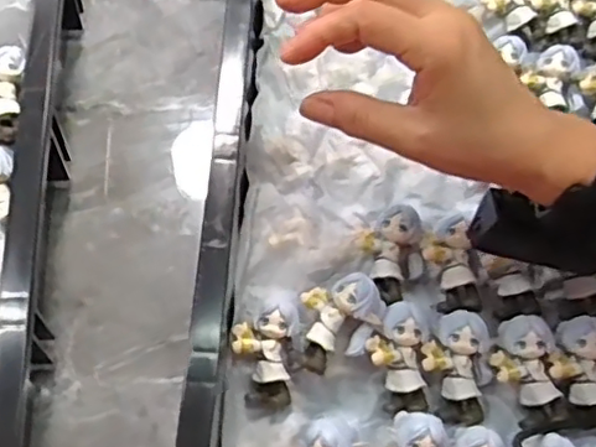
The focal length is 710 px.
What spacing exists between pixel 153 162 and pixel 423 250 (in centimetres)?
19.3

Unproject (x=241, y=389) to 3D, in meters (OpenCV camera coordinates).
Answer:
(-0.033, 0.095, 0.394)

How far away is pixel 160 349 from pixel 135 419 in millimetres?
44

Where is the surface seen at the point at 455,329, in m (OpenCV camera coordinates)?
(0.087, 0.060, 0.396)

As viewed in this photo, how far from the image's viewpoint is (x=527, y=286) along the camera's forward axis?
411 mm

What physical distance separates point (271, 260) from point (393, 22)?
167mm

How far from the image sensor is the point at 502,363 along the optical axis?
15.73 inches

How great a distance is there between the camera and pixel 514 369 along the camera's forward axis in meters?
0.390

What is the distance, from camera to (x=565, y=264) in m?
0.380

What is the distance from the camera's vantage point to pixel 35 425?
39.6 cm

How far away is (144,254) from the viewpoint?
0.453 metres

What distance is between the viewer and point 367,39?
0.322m

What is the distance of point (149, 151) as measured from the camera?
48.4 cm

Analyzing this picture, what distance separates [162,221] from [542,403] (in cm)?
25.5

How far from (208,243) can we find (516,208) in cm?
16.1

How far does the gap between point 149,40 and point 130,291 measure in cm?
19.0

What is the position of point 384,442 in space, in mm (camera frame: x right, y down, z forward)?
(47, 121, 386)

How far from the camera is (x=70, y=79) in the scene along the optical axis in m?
0.492
